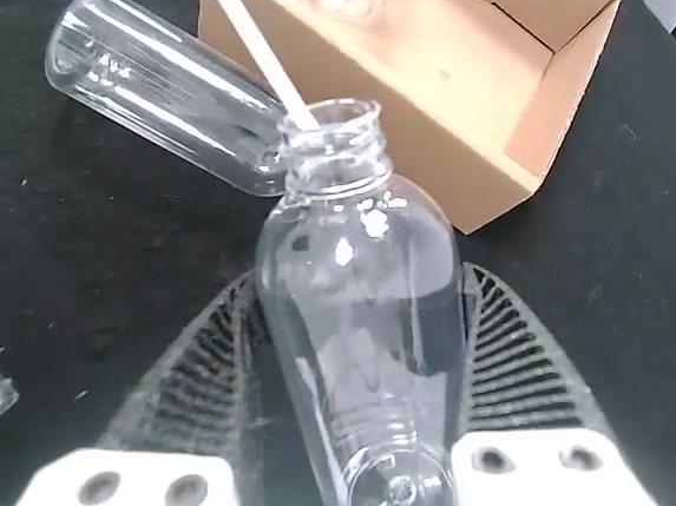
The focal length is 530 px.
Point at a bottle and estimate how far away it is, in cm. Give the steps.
Pixel: (358, 278)
Opposite edges: (262, 306), (461, 299)
Span in the image = √((461 - 262)² + (306 - 299)²) = 199 px
Real span ≈ 4.3 cm
Distance = focal length · real span / span in the image = 530 · 4.3 / 199 = 11.5 cm
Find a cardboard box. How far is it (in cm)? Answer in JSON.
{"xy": [478, 58], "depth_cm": 30.2}
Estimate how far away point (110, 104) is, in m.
0.20
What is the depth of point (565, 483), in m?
0.07
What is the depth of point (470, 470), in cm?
7.6
